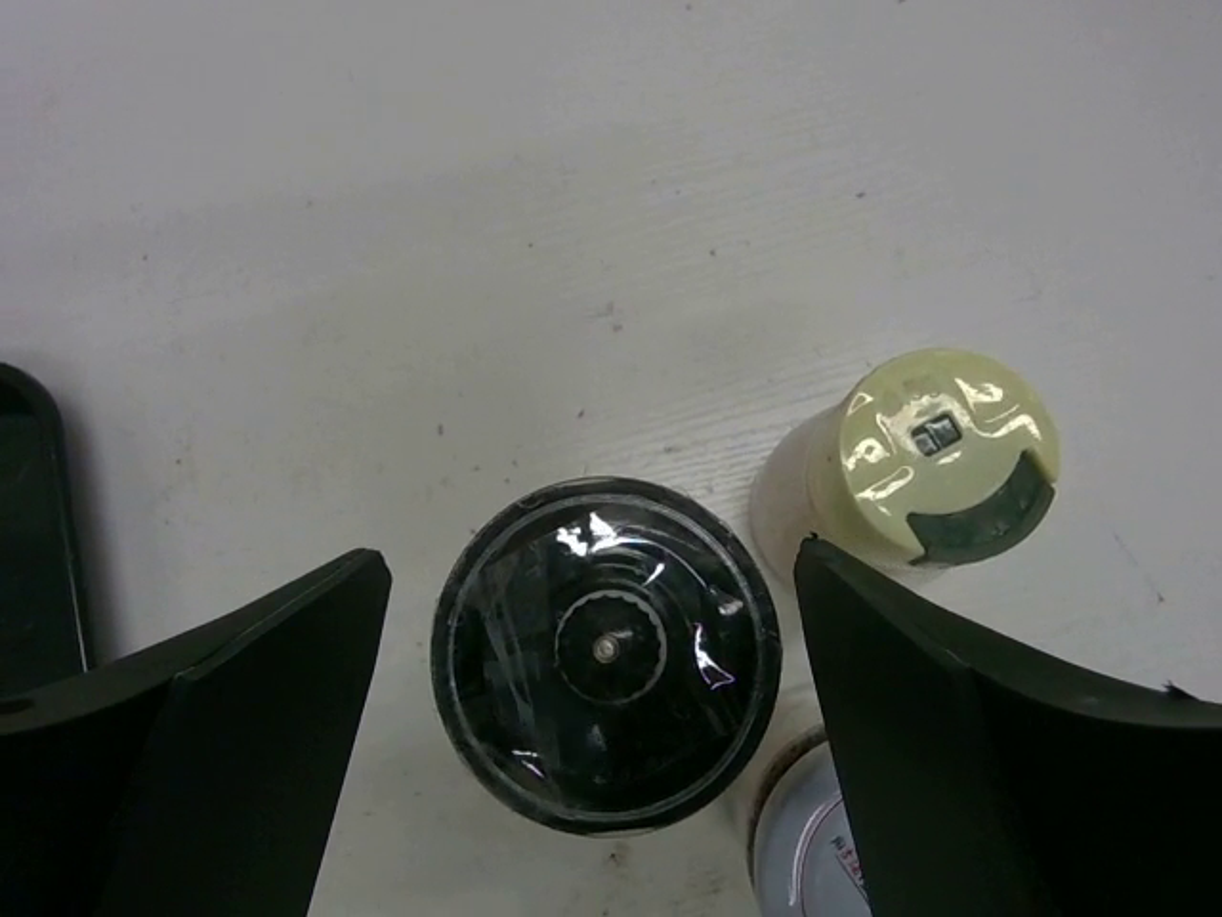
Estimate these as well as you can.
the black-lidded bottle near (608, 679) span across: 0.063 meters
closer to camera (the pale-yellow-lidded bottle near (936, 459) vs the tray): The pale-yellow-lidded bottle
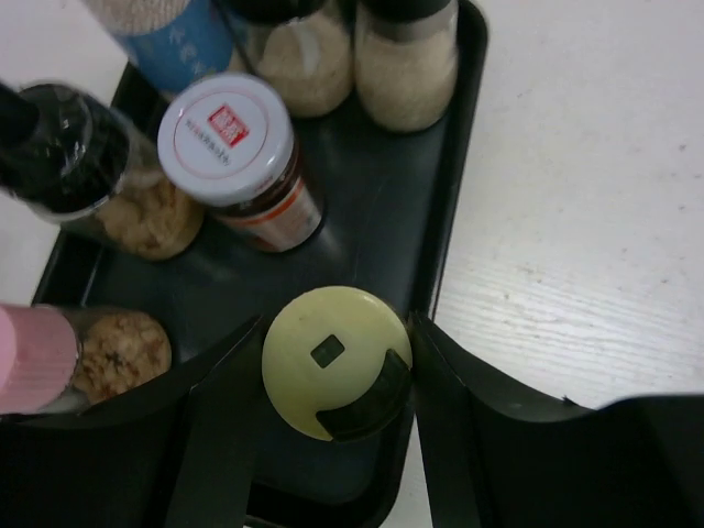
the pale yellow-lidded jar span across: 0.045 meters
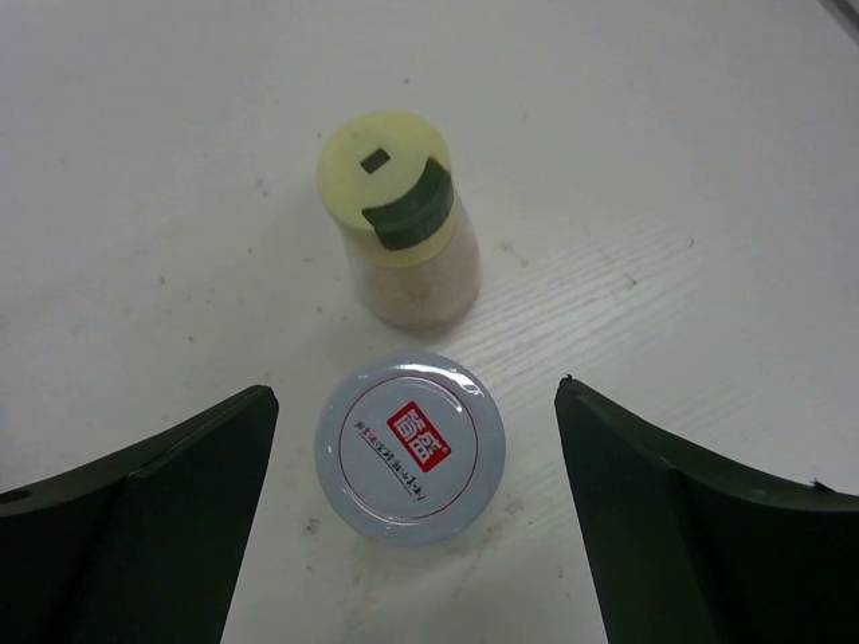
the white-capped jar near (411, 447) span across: 0.061 meters
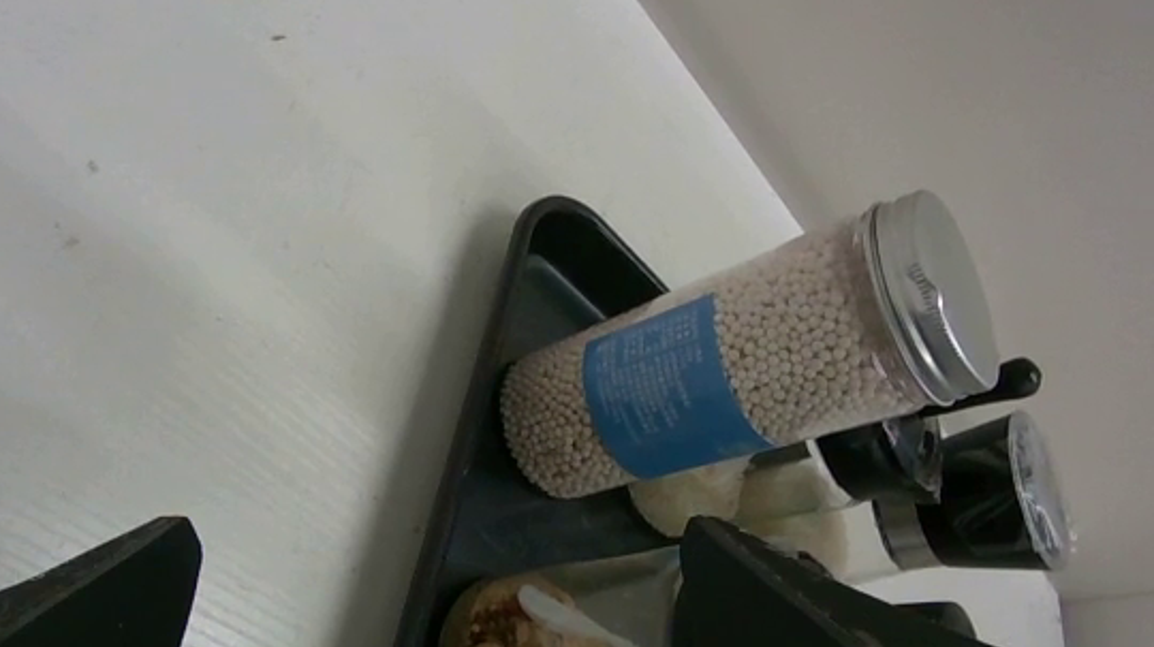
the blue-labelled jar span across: 0.055 meters
